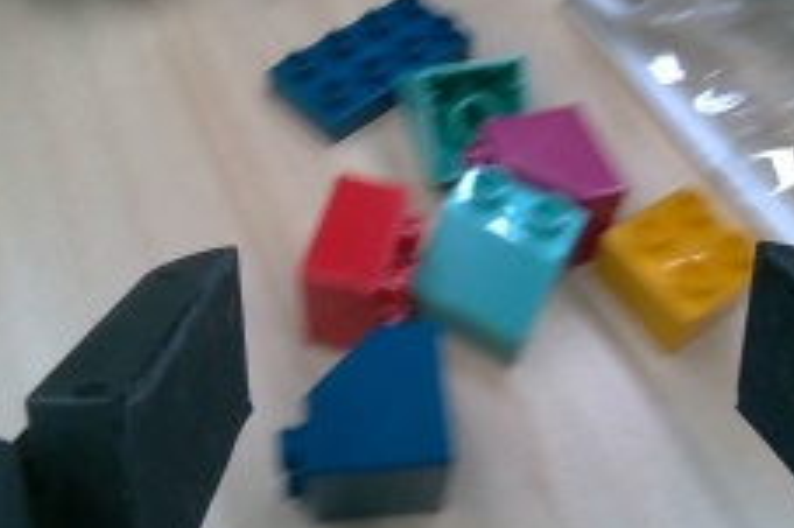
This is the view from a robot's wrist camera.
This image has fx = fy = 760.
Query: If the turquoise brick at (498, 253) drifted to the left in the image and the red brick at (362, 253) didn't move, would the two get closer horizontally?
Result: yes
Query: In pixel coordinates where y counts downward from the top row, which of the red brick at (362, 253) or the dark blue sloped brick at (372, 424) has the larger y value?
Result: the dark blue sloped brick
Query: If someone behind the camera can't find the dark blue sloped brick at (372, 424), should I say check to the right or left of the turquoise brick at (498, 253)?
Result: left
